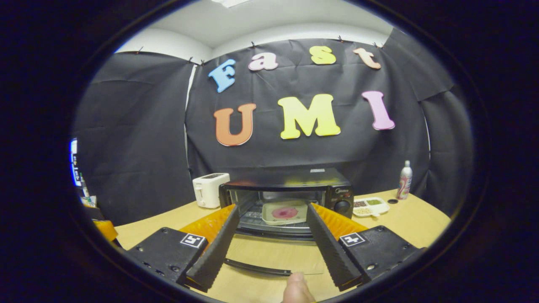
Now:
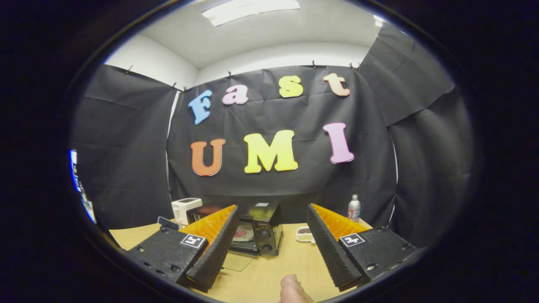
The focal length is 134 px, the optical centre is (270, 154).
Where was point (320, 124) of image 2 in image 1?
[358, 91]
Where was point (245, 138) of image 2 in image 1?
[279, 101]
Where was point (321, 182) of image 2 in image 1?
[365, 150]
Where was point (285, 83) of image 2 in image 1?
[316, 52]
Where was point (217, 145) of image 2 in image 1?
[246, 111]
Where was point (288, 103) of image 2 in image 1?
[322, 70]
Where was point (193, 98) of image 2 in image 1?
[213, 68]
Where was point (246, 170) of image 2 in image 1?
[282, 135]
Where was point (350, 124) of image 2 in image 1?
[387, 94]
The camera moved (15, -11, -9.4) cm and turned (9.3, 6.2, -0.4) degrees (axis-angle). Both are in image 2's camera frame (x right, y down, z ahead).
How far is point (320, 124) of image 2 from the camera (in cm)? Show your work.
Match in image 1: (358, 91)
Lens distortion: too large to triangulate
Depth by eye ≈ 85.5 cm
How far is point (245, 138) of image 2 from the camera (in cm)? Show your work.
Match in image 1: (279, 101)
Lens distortion: too large to triangulate
Depth by eye ≈ 94.3 cm
